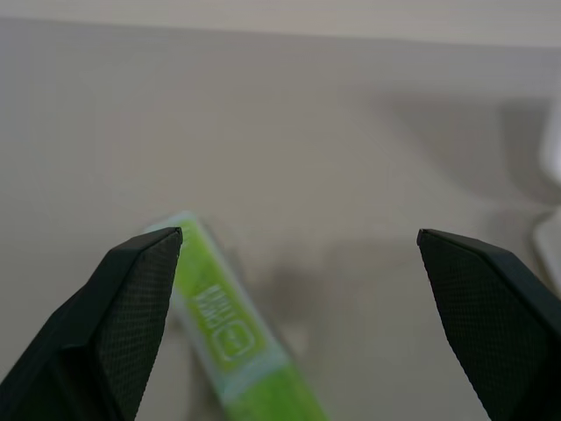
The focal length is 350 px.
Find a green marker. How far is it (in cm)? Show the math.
Location: (232, 337)
Opposite edges: (194, 349), (257, 312)
Size in pixels = √((257 − 194)² + (349 − 312)²) = 73 px
Physical size ≈ 2.6 cm
Depth = focal length × physical size / size in pixels = 350 × 2.6 / 73 = 12.5 cm
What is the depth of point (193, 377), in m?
0.12
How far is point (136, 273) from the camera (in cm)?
7.1
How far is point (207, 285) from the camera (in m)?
0.14
